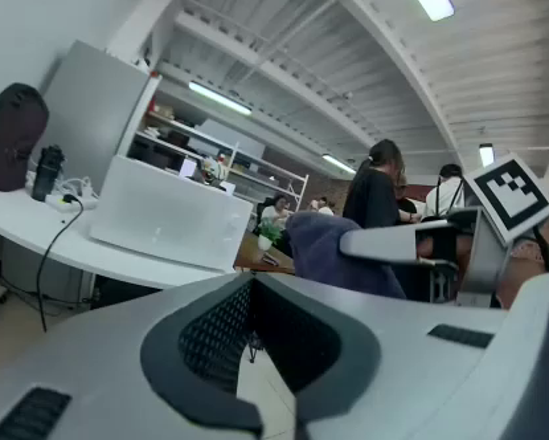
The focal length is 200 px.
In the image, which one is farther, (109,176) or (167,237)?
(167,237)

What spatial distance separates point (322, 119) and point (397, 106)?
1537mm

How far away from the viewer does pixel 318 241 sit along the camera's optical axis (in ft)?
0.667

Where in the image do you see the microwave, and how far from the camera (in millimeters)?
(172,212), 550 millimeters

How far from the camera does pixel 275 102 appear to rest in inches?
137.00

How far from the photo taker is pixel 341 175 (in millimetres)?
5151

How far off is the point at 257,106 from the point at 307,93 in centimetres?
158.2

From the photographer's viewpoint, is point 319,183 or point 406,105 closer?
point 406,105

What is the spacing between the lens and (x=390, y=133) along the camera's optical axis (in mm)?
3312

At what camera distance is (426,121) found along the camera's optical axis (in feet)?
8.334

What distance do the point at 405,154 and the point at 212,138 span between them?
13.203ft

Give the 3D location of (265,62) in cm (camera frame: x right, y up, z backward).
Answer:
(-9.4, 214.6, -220.8)

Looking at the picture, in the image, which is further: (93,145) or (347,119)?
(347,119)

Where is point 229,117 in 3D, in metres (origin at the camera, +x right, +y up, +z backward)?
(-0.999, 2.273, -3.974)

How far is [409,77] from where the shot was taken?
1593 mm

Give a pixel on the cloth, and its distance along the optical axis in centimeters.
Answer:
(323, 247), 20.0 centimeters

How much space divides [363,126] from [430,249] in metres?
4.047

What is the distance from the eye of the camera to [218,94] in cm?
281.6

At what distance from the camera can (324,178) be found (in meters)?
5.419
